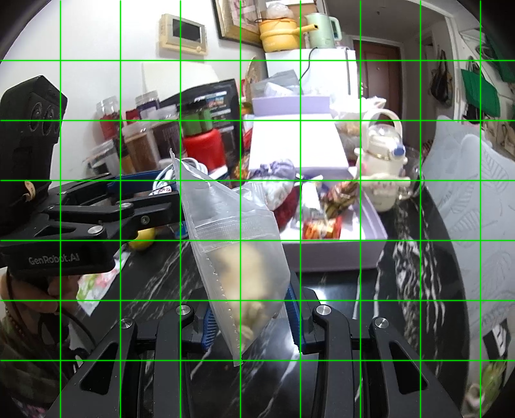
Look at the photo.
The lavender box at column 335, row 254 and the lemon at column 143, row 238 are 329 millimetres apart.
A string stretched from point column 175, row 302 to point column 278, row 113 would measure 532 millimetres.
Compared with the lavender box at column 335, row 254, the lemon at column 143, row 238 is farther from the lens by 87 millimetres.
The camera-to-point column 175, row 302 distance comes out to 255 millimetres.
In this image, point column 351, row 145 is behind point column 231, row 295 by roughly 427 millimetres.
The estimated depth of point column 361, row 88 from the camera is 2658 millimetres.
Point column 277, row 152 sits 439 millimetres from the camera.
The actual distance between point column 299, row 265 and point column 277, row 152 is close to 278 millimetres.
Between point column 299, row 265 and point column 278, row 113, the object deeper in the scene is point column 278, row 113.
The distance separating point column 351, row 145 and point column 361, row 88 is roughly 3516 millimetres.
